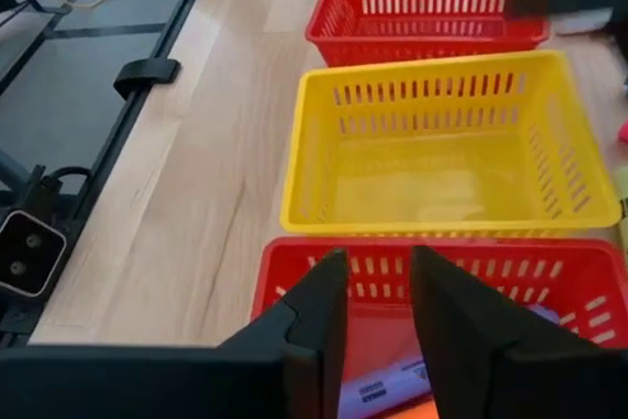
To fit around the yellow tray, the fingers should spread 15.0 centimetres.
